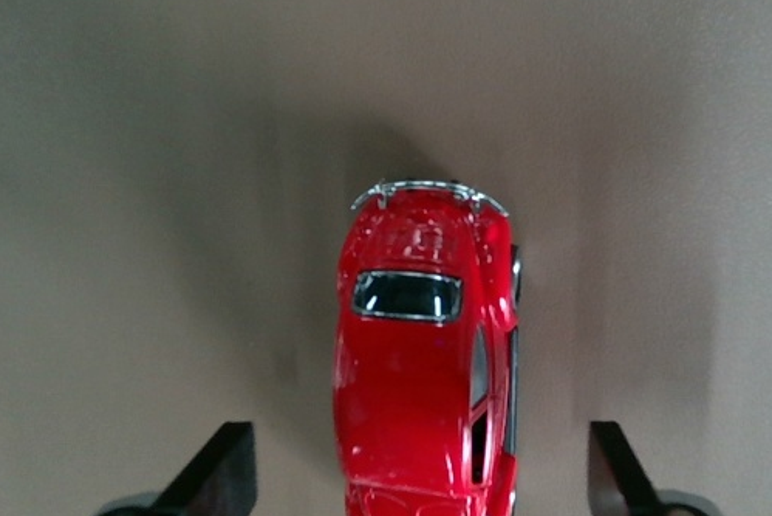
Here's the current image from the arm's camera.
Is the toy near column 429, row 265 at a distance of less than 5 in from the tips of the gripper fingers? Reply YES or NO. YES
